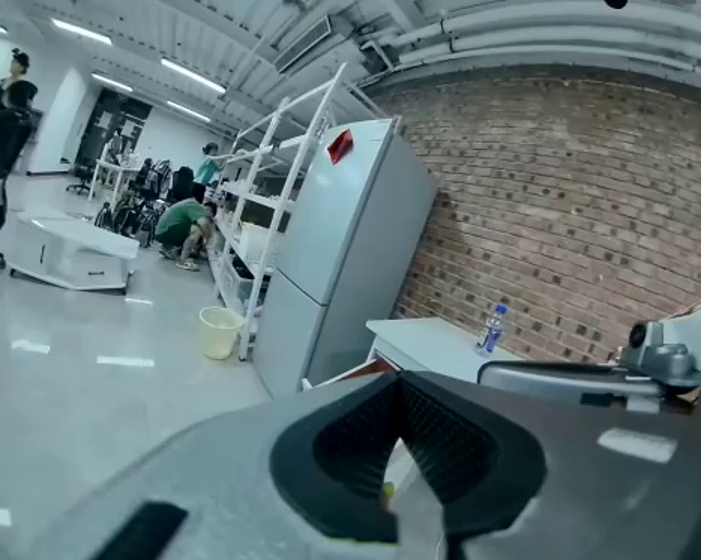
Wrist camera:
Input: What depth would a depth sensor at the camera report for the desk at (x=431, y=343)?
Output: Around 76.1cm.
Input: Is distance camera to pixel (x=457, y=296) smaller than 50cm?
Output: Nope.
Input: what is distance of pixel (x=488, y=110) to the camera
Output: About 102.2cm.
Input: Between pixel (x=488, y=110) and the desk at (x=431, y=343), how far is it?
Output: 142.3cm
Input: Does pixel (x=284, y=275) appear deeper in the image than pixel (x=194, y=147)?
Output: Nope.
Input: Camera distance of pixel (x=221, y=346)?
Output: I'd say 133.2cm.
